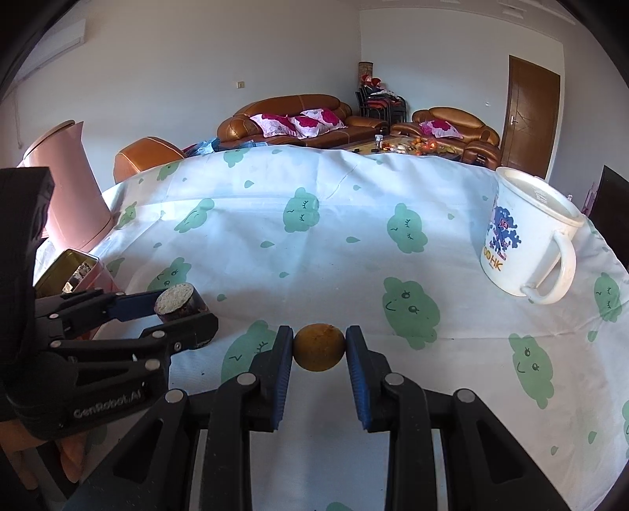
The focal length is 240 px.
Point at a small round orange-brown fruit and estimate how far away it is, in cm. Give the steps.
Location: (319, 343)
Opposite edges: (318, 323), (318, 371)
Size in the image = 371 - 323 = 48 px
Physical size: about 2.4 cm
Depth = focal length * physical size / size in the image = 240 * 2.4 / 48 = 12.0 cm
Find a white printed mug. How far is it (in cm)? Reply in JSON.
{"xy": [512, 261], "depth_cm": 15.7}
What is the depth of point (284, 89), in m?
2.478
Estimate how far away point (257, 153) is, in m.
0.297
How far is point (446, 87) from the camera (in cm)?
251.8
